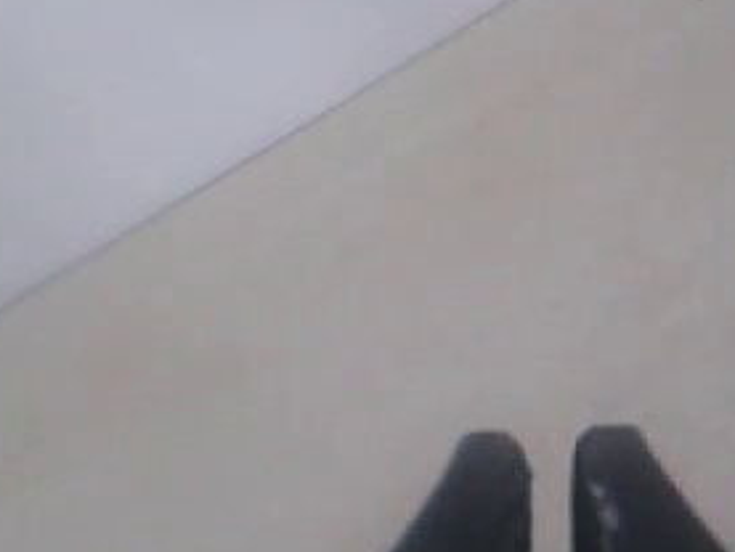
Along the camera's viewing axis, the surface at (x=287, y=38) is 51 centimetres out.
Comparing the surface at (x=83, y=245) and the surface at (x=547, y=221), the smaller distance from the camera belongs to the surface at (x=547, y=221).
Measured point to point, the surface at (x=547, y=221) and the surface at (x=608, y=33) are 9 centimetres apart.
